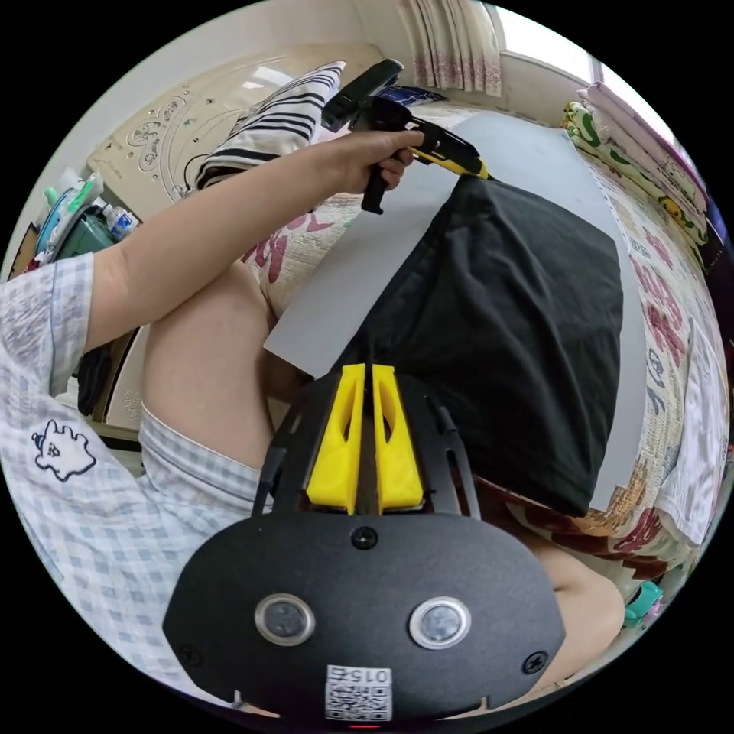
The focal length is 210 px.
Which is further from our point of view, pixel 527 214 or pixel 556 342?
pixel 527 214

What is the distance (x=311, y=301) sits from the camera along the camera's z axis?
0.212 metres

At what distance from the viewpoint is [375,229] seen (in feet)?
0.723

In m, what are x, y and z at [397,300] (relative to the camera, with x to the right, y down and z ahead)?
(0.027, -0.063, 0.179)

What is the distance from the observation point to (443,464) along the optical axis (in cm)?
6.6

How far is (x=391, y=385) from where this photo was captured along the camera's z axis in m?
0.101

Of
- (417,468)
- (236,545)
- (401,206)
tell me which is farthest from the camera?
(401,206)

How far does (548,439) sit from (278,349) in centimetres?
25.5

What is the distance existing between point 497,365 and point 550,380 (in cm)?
5.3

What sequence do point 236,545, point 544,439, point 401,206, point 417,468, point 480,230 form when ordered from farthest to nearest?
point 401,206 > point 480,230 > point 544,439 > point 417,468 > point 236,545

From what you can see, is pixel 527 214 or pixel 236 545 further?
pixel 527 214

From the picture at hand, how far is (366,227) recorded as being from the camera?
0.226 m

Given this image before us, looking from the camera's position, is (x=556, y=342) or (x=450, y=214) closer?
(x=556, y=342)

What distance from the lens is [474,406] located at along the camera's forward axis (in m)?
0.148

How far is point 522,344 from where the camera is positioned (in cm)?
14.3

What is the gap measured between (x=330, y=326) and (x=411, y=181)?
248mm

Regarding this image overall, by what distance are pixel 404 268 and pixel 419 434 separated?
0.163 m

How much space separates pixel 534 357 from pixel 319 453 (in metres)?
0.171

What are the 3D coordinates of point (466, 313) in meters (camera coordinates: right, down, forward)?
(0.078, -0.046, 0.154)

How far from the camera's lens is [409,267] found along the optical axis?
0.608ft

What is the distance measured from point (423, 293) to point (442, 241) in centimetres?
6.3

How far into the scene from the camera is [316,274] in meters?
0.223

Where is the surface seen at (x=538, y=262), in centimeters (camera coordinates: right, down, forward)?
(17.4, -11.1, 15.8)
